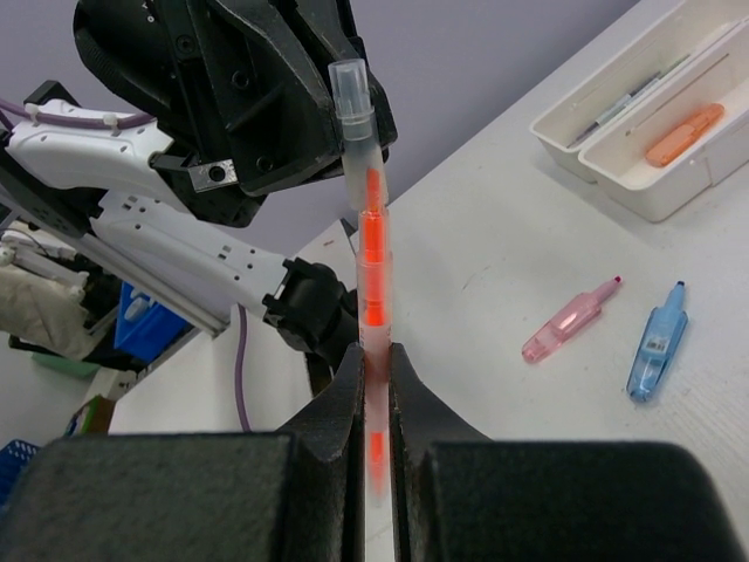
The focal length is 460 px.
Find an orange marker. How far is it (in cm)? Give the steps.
Location: (687, 134)
Edge pixels: (650, 163), (722, 106)
Size in the image = √((722 − 650)² + (163 − 106)²) = 92 px
Physical size ≈ 8.9 cm
Distance from the camera = focal length × physical size / size in the image = 460 × 8.9 / 92 = 44.5 cm
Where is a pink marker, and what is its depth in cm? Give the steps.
Location: (583, 307)
Edge pixels: (524, 358), (620, 278)
Size in the image = √((620 − 524)² + (358 − 278)²) = 125 px
Physical size ≈ 11.8 cm
Distance from the camera = focal length × physical size / size in the image = 460 × 11.8 / 125 = 43.4 cm
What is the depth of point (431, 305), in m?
0.57
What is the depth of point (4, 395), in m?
2.25
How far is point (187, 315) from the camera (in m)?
0.80
